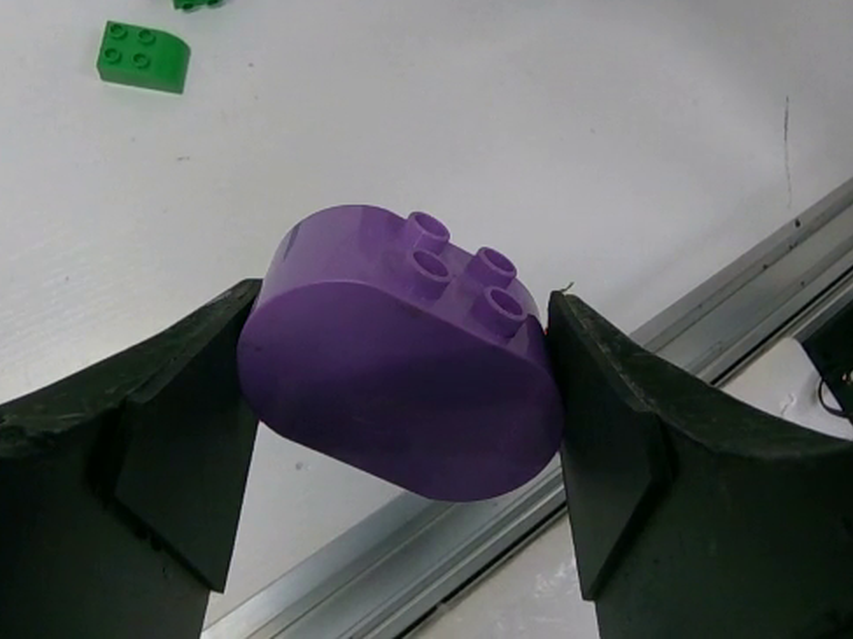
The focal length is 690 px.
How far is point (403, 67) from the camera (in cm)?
47.7
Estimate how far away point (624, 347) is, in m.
0.106
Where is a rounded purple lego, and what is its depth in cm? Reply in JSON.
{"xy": [401, 351], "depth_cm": 11.8}
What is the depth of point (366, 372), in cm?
12.0
